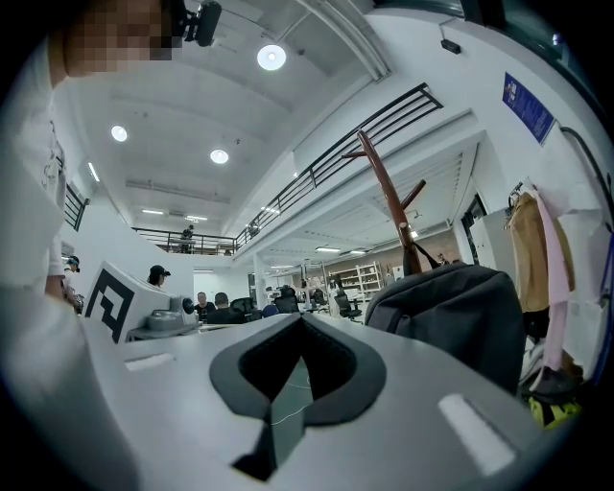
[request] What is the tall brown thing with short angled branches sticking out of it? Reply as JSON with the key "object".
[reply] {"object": "wooden coat stand"}
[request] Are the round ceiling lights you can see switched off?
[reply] No, the round ceiling lights are switched on.
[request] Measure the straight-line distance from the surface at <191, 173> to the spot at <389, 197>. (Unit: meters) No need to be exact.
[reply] Straight line: 6.2 metres.
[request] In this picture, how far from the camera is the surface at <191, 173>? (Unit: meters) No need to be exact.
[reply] It's 4.1 metres away.
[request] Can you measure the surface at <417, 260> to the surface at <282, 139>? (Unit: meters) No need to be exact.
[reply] Looks like 4.8 metres.
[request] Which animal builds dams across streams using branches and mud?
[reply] Beavers build dams across streams using branches and mud.
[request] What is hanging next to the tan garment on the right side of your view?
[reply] A pink garment is hanging next to the tan one.
